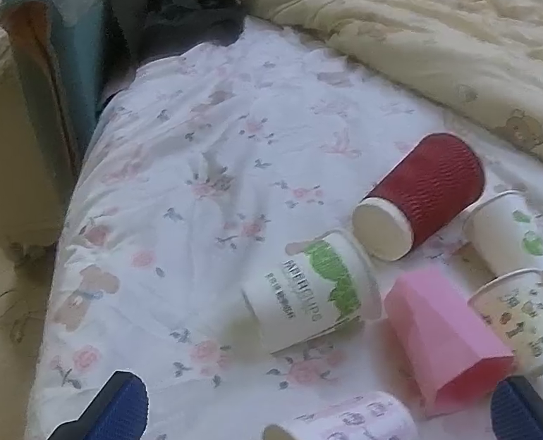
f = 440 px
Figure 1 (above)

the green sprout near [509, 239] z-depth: 33.1 cm
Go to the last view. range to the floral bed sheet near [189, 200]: 42.2 cm
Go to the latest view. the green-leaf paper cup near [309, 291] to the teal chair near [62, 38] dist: 38.7 cm
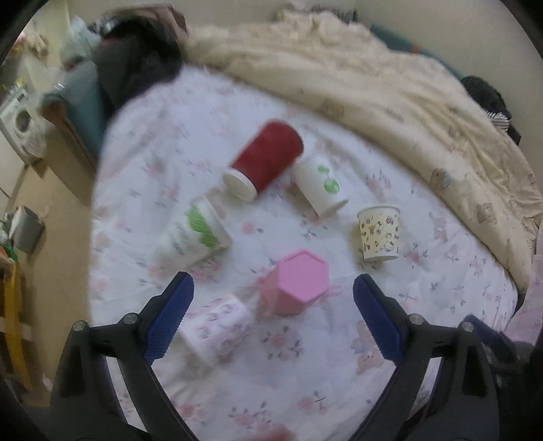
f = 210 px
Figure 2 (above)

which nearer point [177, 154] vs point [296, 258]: point [296, 258]
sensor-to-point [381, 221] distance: 26.2 cm
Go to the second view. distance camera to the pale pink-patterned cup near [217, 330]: 18.0 cm
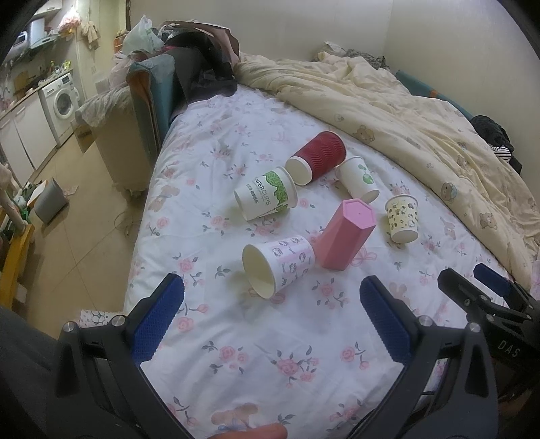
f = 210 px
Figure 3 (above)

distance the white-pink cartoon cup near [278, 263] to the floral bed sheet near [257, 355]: 11.2 cm
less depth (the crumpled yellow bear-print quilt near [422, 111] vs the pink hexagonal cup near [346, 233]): the pink hexagonal cup
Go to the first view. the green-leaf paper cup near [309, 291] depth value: 28.1 cm
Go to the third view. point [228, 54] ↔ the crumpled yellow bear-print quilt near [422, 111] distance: 106.5 cm
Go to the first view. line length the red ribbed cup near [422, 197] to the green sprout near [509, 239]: 8.7 cm
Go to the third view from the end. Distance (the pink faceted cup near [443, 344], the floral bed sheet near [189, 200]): 27.2 cm
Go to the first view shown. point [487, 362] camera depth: 23.6 cm
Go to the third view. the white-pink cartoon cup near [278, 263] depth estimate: 22.2 cm
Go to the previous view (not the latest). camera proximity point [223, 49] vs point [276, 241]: point [276, 241]
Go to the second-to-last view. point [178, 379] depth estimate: 18.2 cm
